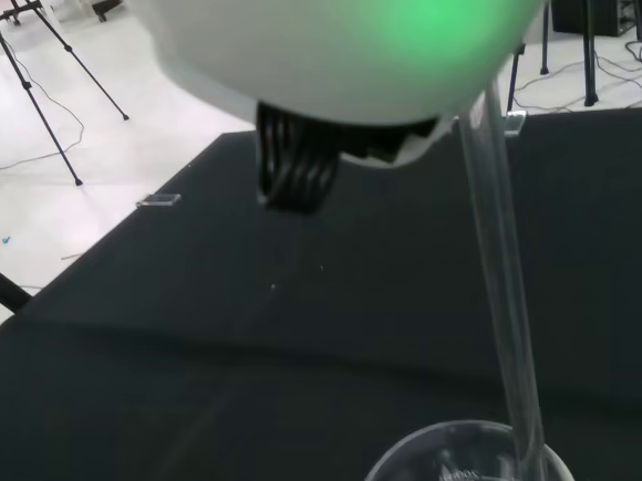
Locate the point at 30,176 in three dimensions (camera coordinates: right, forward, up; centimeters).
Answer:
(-130.1, 307.7, 28.8)

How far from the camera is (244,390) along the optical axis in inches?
16.59

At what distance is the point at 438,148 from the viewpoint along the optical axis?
24.63 inches

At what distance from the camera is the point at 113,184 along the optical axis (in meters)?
2.758

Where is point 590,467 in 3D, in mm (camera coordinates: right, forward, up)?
(126, 316, -106)

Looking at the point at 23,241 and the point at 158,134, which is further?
the point at 158,134

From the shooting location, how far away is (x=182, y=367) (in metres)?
0.456

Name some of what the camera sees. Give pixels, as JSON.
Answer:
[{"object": "rod", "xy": [507, 281]}, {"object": "beaker", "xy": [470, 473]}]

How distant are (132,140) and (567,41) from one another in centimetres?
192.3

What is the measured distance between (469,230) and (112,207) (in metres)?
2.256

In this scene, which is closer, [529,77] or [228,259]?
[228,259]

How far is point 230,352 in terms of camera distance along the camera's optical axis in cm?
45.6

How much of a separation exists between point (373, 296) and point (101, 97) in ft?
12.026

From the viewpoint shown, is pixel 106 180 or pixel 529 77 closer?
pixel 529 77

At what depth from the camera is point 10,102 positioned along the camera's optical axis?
4217mm

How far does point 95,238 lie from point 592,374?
7.345 ft

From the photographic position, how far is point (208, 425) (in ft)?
1.327

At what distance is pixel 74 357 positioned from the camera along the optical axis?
49.7 cm
